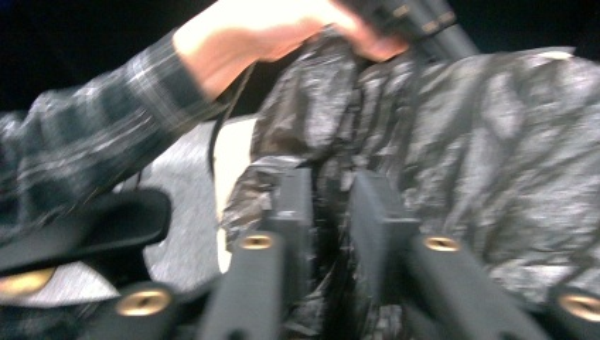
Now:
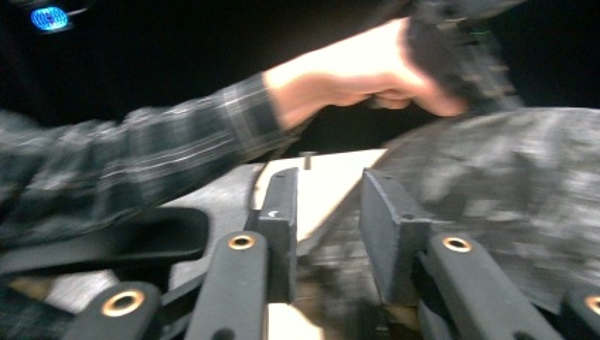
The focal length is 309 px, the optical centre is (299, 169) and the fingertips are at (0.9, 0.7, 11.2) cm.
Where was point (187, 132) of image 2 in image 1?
[99, 115]
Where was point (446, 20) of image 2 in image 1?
out of view
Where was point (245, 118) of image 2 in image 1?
[157, 92]
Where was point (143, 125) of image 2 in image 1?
[49, 114]
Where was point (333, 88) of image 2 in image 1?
[253, 43]
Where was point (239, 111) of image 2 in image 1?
[150, 84]
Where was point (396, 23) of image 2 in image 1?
out of view
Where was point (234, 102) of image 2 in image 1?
[142, 75]
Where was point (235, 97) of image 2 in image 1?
[142, 68]
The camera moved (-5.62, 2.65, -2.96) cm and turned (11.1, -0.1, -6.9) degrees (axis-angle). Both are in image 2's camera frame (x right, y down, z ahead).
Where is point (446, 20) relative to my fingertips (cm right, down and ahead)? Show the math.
Match in image 1: out of view, so can't triangulate
Estimated depth ≈ 23.4 cm
Right of the camera ≈ 11.3 cm
Down from the camera ≈ -11.4 cm
Offset = (right, down, depth) - fingertips = (11.3, -11.4, 23.4) - (0.9, 0.7, 11.2) = (10.4, -12.1, 12.2) cm
Between the fingers? no
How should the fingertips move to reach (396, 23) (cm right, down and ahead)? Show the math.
Match in image 1: out of view, so can't triangulate
Estimated depth ≈ 25.3 cm
Right of the camera ≈ 8.0 cm
Down from the camera ≈ -12.1 cm
Offset = (right, down, depth) - fingertips = (8.0, -12.1, 25.3) - (0.9, 0.7, 11.2) = (7.1, -12.8, 14.1) cm
Between the fingers? no
